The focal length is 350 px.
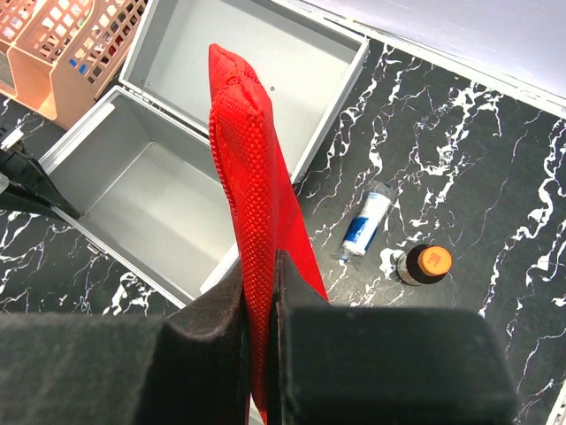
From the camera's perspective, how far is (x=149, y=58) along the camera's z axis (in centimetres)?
42.2

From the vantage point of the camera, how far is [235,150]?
0.077m

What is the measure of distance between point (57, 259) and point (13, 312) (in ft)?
0.307

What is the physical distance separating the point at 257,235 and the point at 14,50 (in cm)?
60.6

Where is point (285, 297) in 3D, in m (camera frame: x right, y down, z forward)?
(0.000, 0.021, 0.089)

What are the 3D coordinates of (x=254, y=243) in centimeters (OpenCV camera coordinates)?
(-0.7, 0.7, 8.4)

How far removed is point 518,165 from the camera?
18.18 inches

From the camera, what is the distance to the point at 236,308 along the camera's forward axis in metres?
0.081

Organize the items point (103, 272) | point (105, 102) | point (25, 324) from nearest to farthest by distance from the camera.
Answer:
point (25, 324) → point (105, 102) → point (103, 272)

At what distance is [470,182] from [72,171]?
511mm

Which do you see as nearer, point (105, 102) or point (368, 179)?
point (105, 102)

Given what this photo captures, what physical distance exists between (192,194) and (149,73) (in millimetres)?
167

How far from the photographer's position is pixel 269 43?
1.252ft

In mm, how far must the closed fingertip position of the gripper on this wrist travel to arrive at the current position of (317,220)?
329

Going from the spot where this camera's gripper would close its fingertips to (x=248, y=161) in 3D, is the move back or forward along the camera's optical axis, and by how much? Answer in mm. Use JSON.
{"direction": "back", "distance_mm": 74}

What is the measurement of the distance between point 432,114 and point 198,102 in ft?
1.061

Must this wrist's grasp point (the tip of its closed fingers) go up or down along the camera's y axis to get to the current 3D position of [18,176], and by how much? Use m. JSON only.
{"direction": "up", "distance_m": 0.051}

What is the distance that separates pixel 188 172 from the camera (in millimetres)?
511

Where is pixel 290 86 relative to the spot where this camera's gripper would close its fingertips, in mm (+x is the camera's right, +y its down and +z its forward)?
(16, -158, 229)

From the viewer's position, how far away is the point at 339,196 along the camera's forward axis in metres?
0.479

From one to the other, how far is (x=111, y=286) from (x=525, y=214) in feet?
1.850

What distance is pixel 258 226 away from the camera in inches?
3.25

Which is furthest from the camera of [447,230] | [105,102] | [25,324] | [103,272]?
[103,272]

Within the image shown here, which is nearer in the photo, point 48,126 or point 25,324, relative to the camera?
point 25,324

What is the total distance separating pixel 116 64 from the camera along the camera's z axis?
0.561 m

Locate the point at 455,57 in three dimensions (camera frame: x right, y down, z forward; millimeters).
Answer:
(252, -233, 507)
